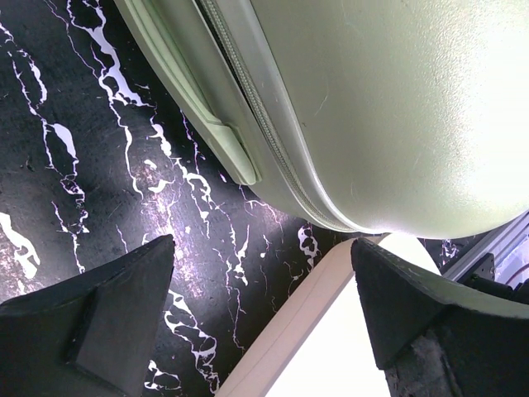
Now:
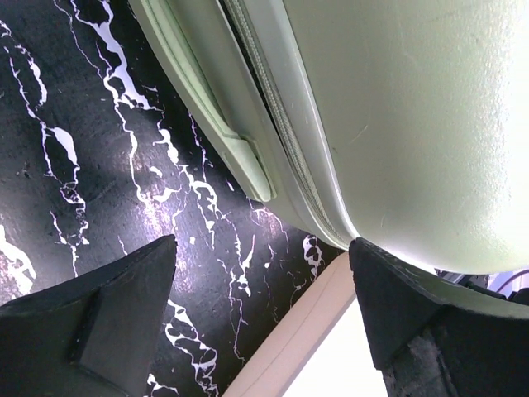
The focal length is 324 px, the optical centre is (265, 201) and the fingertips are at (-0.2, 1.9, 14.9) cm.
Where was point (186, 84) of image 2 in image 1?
[169, 75]
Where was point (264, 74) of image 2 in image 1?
[236, 58]
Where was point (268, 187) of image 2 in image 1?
[252, 171]
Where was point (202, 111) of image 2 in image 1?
[185, 100]
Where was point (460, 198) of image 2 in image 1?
[413, 156]
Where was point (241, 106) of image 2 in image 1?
[221, 93]
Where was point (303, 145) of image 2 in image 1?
[276, 123]
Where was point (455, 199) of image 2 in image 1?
[409, 158]
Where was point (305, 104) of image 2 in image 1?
[273, 83]
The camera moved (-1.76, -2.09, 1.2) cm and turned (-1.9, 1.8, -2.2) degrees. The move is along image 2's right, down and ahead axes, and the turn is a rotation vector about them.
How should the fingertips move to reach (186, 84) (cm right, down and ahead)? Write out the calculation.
Same point in image 1: (169, 75)
Lens distortion: small
With the camera's turn undone = (169, 75) rotated by (1.9, -1.8, 2.2) degrees = (162, 57)
Shift in y = 57 - 84 = -27 px
Pixels from centre = 57 - 201 = -144 px
Depth = (focal length * move down - pixels from centre * move ahead) / shift = (324 * (-2.09) - (-144) * 1.2) / (-27) = (-677.16 - (-172.8)) / (-27) = -504.36 / (-27) = 18.7 cm
Right of the camera = (x - centre x) * depth / focal length = (186 - 265) * 18.7 / 324 = -4.6 cm
Down from the camera = (y - centre y) * depth / focal length = (84 - 201) * 18.7 / 324 = -6.8 cm
Offset = (right, down, depth) - fingertips = (-4.6, -6.8, 18.7) - (-0.2, 1.9, 14.9) = (-4.4, -8.7, 3.8) cm
Between the fingers? no
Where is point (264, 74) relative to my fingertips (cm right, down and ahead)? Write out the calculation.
Same point in image 1: (236, 58)
Lens distortion: small
With the camera's turn undone = (236, 58) rotated by (1.9, -1.8, 2.2) degrees = (231, 43)
Shift in x = 231 - 264 = -33 px
Pixels from centre = 231 - 265 = -34 px
Depth = (focal length * move right - pixels from centre * move ahead) / shift = (324 * (-1.76) - (-34) * 1.2) / (-33) = (-570.24 - (-40.8)) / (-33) = -529.44 / (-33) = 16.0 cm
Right of the camera = (x - centre x) * depth / focal length = (264 - 265) * 16.0 / 324 = 0.0 cm
Down from the camera = (y - centre y) * depth / focal length = (74 - 201) * 16.0 / 324 = -6.3 cm
Offset = (right, down, depth) - fingertips = (0.0, -6.3, 16.0) - (-0.2, 1.9, 14.9) = (0.2, -8.2, 1.1) cm
Between the fingers? no
